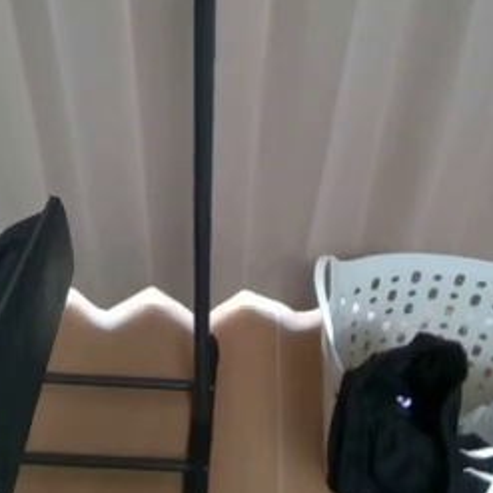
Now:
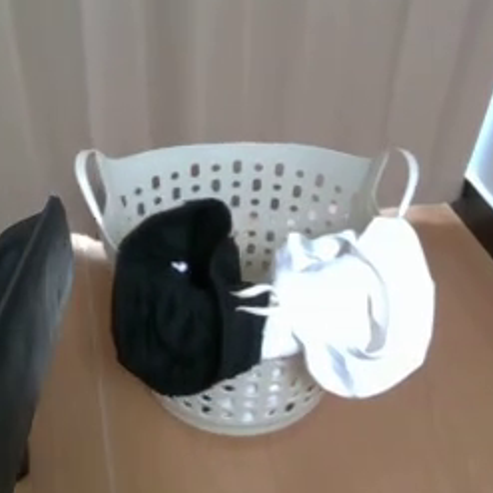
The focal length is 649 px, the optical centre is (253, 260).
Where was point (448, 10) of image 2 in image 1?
out of view
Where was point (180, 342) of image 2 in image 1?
[396, 481]
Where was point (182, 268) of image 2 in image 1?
[406, 403]
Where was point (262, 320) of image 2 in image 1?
[487, 485]
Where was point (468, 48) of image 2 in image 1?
out of view
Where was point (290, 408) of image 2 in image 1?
out of view
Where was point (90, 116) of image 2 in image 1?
[316, 200]
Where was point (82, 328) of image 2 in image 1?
[268, 399]
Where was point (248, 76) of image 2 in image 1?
[481, 184]
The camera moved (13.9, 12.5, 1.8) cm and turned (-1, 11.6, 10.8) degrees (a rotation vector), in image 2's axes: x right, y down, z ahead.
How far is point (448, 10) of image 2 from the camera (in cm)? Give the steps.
In image 1: out of view, so can't triangulate
Depth by eye ≈ 116.6 cm
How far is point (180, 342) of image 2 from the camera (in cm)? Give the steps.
In image 1: (396, 481)
Lens distortion: small
Corrected for the turn = (396, 481) rotated by (1, -11.6, -10.8) degrees = (299, 445)
Parallax in x = 299 - 180 = 119 px
Pixels from centre = 299 - 253 = 46 px
Depth = (focal length × move right - pixels from centre × move ahead) / parallax = (649 × 13.9 - 46 × 1.8) / 119 = (9021.1 - 82.8) / 119 = 8938.3 / 119 = 75.1 cm
